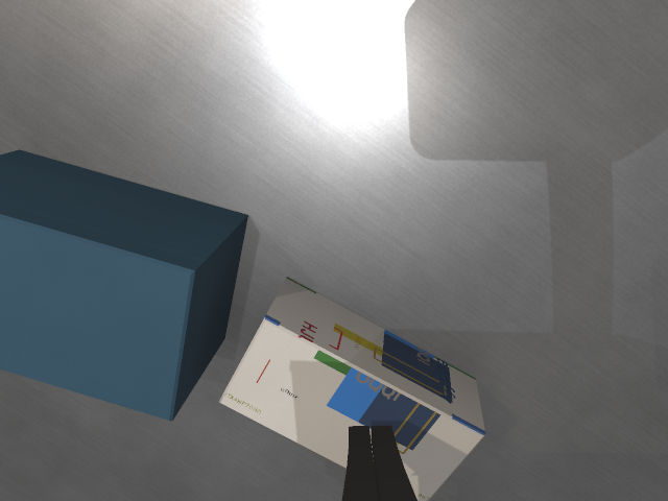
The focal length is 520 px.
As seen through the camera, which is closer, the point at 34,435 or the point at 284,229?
the point at 284,229

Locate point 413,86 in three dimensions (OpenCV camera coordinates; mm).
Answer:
(25, -51, 163)

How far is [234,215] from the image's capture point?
0.182 m

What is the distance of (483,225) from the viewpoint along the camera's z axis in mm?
176

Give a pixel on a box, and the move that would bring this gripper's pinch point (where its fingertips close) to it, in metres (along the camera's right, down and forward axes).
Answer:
[354,381], offset (-0.005, -0.014, 0.006)

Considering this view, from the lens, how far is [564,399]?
0.196 meters

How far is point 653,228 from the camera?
0.168m

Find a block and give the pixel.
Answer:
[112,283]

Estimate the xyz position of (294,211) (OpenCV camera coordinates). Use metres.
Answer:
(-0.014, -0.014, 0.184)

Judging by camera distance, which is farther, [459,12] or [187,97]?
[187,97]

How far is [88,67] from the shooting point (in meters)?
0.175

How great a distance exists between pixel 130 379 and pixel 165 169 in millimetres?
73

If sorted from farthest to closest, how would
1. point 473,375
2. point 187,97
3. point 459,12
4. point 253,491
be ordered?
point 253,491
point 473,375
point 187,97
point 459,12

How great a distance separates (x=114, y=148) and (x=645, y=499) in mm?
245

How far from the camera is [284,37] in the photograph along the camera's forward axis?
0.534 ft

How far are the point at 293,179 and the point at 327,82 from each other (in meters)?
0.034

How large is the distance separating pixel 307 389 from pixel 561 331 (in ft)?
0.304

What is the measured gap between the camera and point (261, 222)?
18.7 centimetres

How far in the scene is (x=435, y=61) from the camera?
159mm
